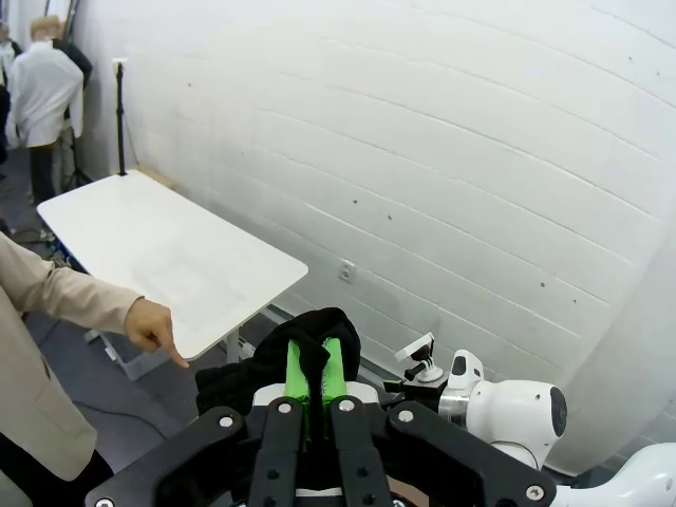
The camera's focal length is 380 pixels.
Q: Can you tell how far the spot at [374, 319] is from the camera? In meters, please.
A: About 1.963 meters from the camera.
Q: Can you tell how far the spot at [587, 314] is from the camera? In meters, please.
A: About 1.316 meters from the camera.
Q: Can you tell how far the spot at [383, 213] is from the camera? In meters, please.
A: About 1.659 meters from the camera.
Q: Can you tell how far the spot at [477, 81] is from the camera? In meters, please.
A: About 1.205 meters from the camera.
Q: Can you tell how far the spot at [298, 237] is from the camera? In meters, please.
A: About 1.999 meters from the camera.
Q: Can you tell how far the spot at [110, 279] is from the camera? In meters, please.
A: About 1.124 meters from the camera.
